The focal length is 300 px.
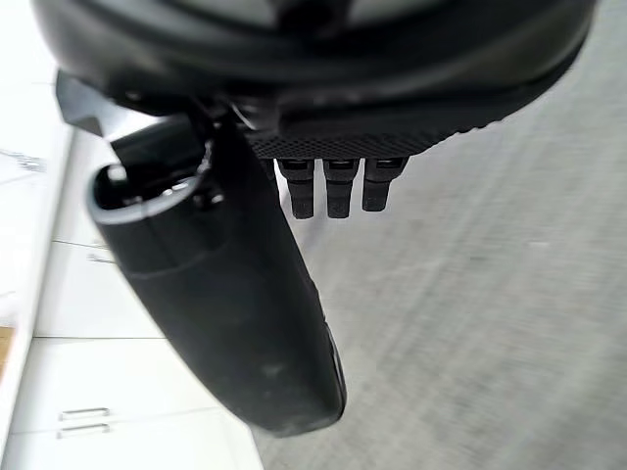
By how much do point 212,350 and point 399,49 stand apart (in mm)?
64

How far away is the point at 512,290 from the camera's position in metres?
0.62

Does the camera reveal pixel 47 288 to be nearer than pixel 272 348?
No

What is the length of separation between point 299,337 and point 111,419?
127.3 cm

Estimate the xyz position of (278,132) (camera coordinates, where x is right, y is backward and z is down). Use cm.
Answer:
(-0.8, -6.0, -2.2)

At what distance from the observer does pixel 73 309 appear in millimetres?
1073

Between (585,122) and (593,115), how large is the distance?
19mm

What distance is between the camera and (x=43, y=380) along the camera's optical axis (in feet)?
3.20

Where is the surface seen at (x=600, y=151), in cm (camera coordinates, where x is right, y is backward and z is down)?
(53.7, -55.7, -16.8)

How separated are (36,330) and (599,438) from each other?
154.8cm

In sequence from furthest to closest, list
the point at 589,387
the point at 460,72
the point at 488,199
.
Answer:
1. the point at 488,199
2. the point at 589,387
3. the point at 460,72

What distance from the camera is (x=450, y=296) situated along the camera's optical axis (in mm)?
720

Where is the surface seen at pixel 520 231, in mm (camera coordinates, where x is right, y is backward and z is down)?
(432, -633, -16)

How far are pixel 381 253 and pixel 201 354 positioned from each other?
0.88 m

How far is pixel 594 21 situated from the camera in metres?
0.60

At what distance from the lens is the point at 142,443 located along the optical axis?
959 mm

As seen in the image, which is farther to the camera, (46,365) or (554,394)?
(46,365)

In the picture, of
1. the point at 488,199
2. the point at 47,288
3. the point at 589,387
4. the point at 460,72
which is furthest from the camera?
the point at 47,288

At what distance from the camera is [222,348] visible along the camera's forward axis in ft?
0.20

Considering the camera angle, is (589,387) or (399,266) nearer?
(589,387)

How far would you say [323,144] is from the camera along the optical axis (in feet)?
0.25

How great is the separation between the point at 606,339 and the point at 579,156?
1.138 ft

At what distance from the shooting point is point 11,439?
30.20 inches
